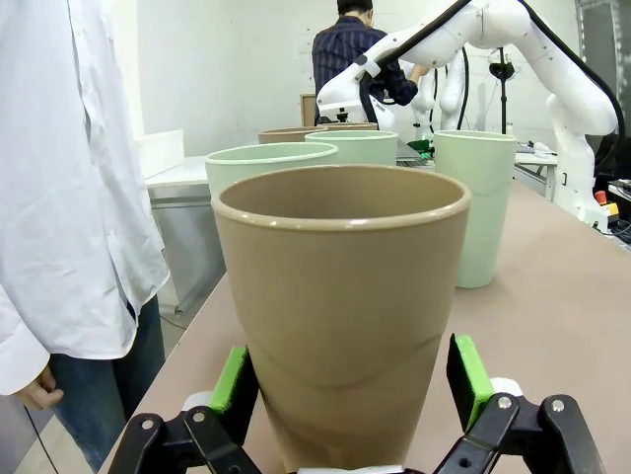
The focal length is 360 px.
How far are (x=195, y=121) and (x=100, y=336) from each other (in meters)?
2.28

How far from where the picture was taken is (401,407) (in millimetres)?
104

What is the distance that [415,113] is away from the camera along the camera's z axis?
275.4 cm

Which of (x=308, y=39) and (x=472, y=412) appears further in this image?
(x=308, y=39)

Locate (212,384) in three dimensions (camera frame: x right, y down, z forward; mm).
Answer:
(-79, 107, 250)

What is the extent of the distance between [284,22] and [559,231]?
3572 mm

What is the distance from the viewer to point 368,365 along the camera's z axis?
8.8cm

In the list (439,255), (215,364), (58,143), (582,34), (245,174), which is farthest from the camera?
(582,34)

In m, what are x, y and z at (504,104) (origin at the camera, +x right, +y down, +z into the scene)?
(1.182, -0.875, 1.922)

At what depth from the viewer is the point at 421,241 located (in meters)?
0.07

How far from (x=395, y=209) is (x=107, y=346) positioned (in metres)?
0.45

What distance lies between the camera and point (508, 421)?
75 millimetres

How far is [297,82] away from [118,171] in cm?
333.0

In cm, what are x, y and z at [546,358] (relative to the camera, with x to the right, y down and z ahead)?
(19.0, 9.5, 24.2)

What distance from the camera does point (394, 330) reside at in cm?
8.4

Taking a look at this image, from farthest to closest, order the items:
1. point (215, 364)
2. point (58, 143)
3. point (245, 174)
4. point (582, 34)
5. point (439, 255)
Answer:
point (582, 34), point (58, 143), point (215, 364), point (245, 174), point (439, 255)

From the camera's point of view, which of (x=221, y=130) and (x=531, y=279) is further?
(x=221, y=130)

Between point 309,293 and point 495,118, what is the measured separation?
3235 millimetres

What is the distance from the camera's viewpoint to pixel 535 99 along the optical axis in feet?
10.14

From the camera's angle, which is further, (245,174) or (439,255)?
(245,174)

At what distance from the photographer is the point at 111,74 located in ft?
1.51

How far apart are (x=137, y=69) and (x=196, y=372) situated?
1.90 m

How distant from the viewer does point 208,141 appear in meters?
2.63
